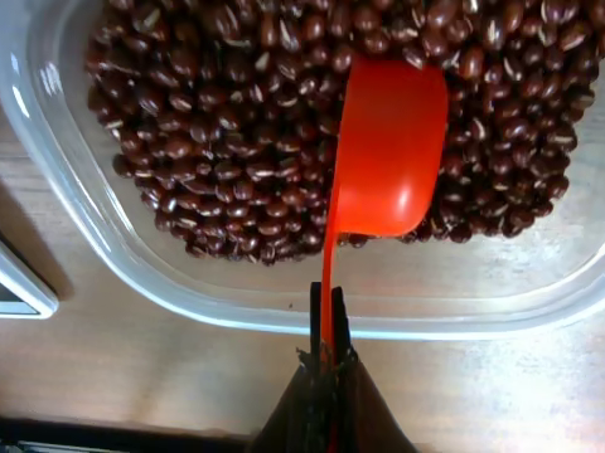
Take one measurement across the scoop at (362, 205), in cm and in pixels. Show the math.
Real size: about 2.5 cm
Edges: (330, 201), (424, 214)
Apparent size = sqrt((424 - 330)^2 + (214 - 201)^2) = 95 px
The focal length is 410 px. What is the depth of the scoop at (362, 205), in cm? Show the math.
Depth = focal length * real size / apparent size = 410 * 2.5 / 95 = 10.8 cm
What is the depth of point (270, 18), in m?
0.094
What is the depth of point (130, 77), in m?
0.103
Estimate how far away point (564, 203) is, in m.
0.181
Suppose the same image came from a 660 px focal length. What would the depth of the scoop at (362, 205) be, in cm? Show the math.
Depth = focal length * real size / apparent size = 660 * 2.5 / 95 = 17.4 cm
